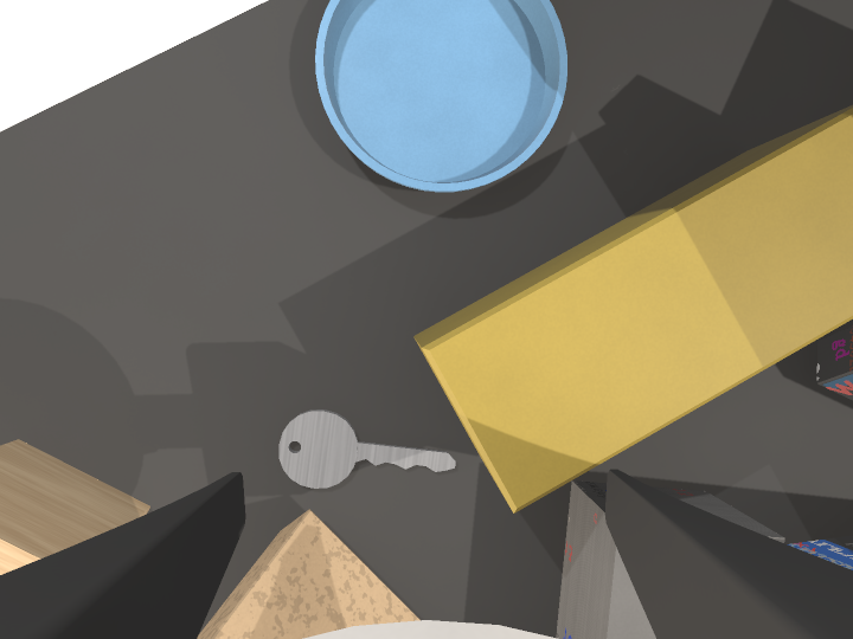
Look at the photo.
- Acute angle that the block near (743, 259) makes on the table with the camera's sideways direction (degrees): 29
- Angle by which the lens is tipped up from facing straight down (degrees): 4
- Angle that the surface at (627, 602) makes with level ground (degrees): 0
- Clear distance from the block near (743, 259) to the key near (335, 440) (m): 0.008
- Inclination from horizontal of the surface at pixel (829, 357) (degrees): 90
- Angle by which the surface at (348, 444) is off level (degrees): 0
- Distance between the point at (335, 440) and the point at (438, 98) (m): 0.116
